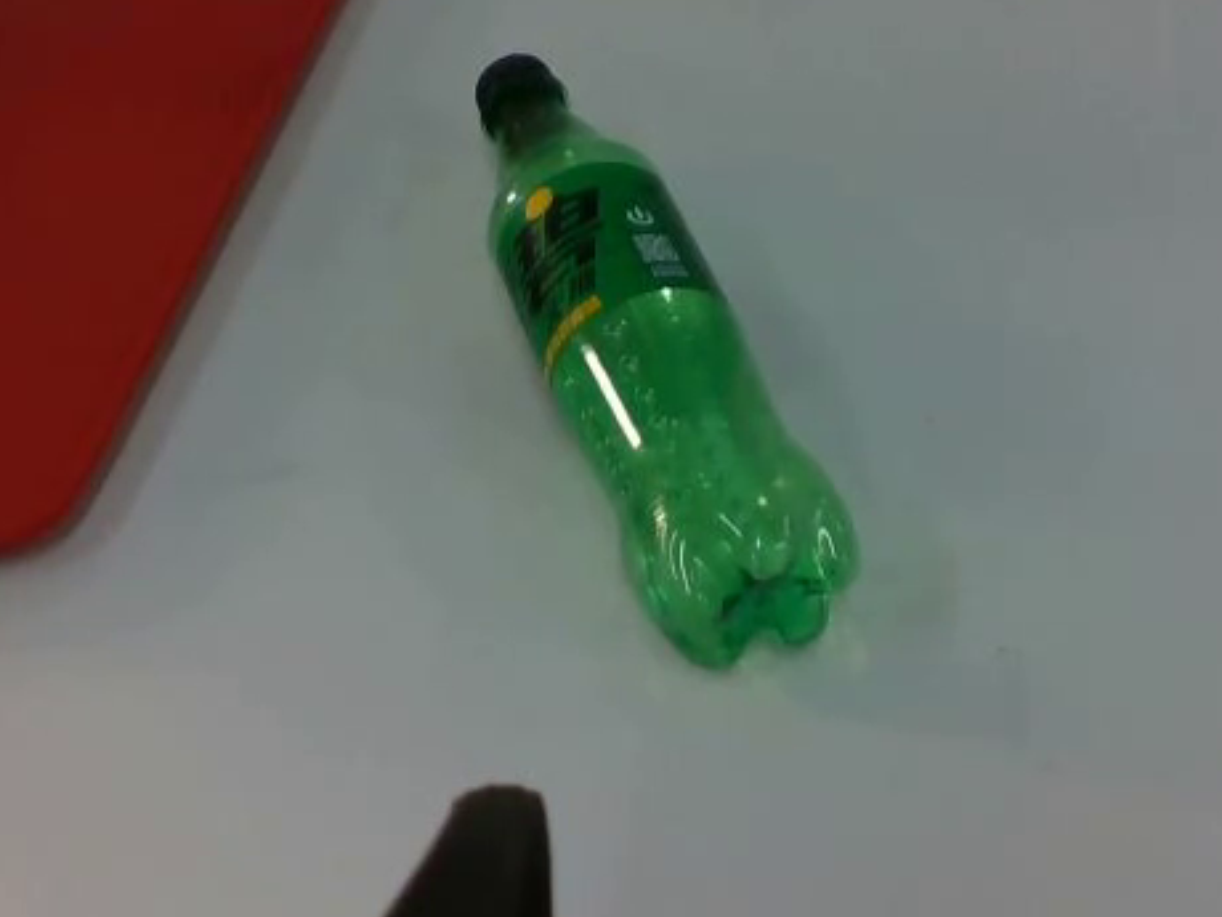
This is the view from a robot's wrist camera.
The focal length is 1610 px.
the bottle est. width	57 mm.
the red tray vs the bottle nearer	The bottle.
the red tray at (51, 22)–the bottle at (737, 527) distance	385 mm.
